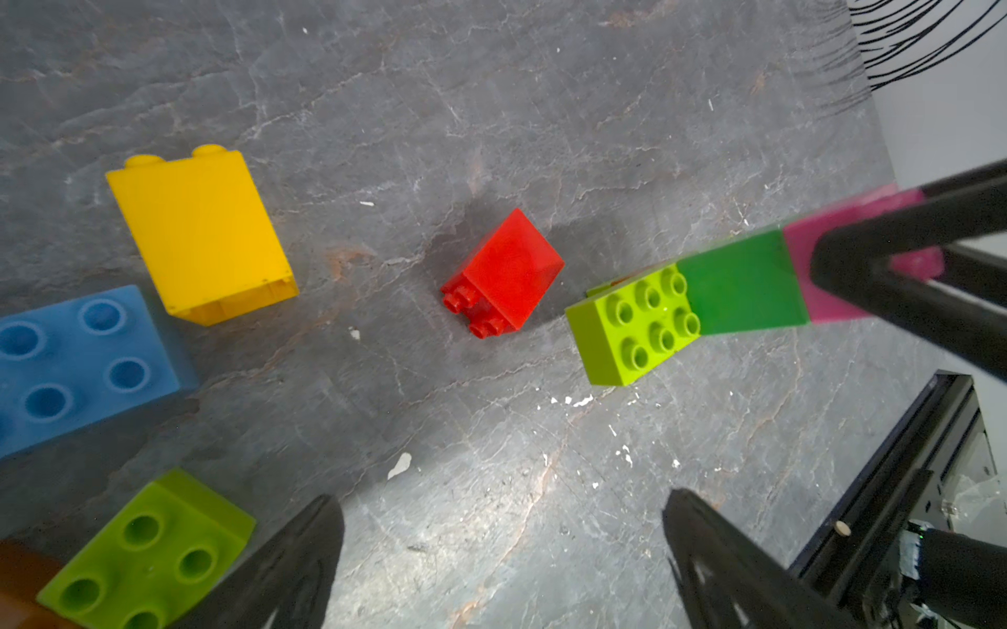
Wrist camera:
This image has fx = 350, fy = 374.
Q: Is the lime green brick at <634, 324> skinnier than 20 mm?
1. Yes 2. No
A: 2
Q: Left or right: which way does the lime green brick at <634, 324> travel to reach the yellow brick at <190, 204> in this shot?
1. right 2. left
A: 2
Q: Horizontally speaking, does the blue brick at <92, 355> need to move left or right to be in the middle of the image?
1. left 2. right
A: 2
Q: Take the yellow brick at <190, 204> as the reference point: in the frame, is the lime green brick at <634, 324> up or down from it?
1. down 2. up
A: 1
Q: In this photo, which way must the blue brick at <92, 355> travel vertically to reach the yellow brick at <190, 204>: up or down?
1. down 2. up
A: 2
